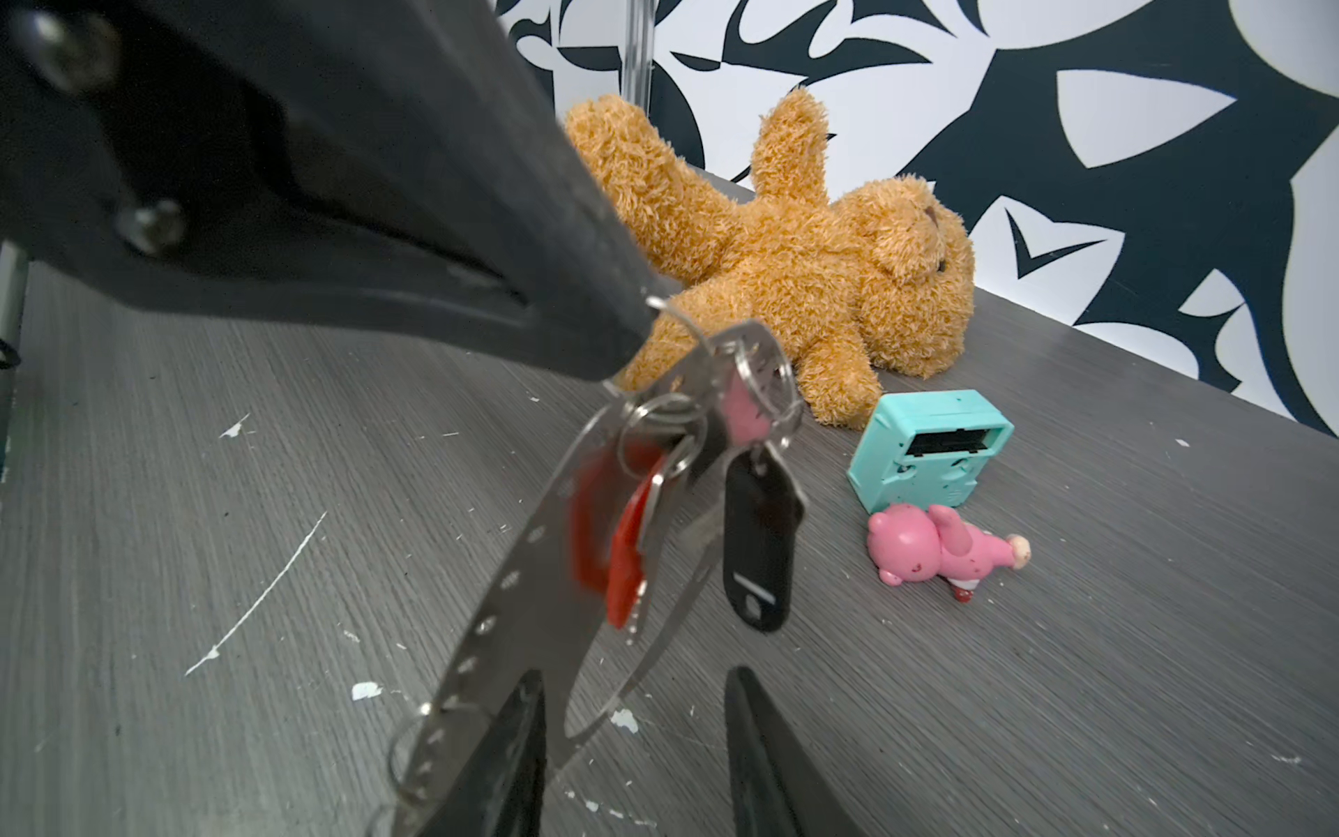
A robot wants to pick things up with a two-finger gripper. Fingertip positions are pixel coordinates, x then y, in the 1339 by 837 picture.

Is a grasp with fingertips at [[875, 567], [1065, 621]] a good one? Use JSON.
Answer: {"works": false, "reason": "slips"}

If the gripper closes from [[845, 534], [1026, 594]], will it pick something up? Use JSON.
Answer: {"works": true}

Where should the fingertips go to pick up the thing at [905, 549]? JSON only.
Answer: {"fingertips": [[847, 546], [1022, 578]]}

